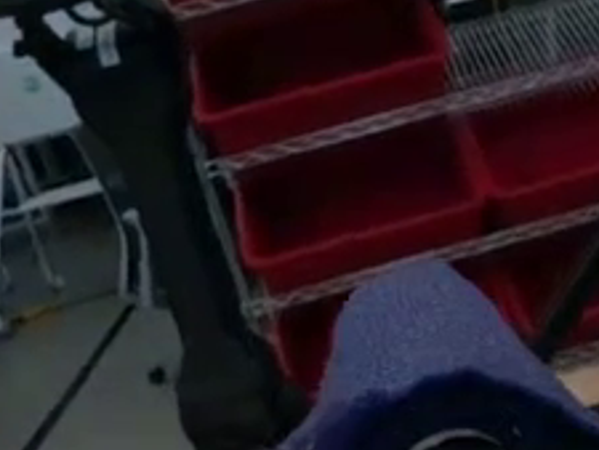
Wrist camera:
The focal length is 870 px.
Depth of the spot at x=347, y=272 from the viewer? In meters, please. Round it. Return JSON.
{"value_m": 2.0}
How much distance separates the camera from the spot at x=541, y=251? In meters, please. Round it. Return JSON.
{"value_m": 2.0}
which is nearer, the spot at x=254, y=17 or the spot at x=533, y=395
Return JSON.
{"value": "spot at x=533, y=395"}
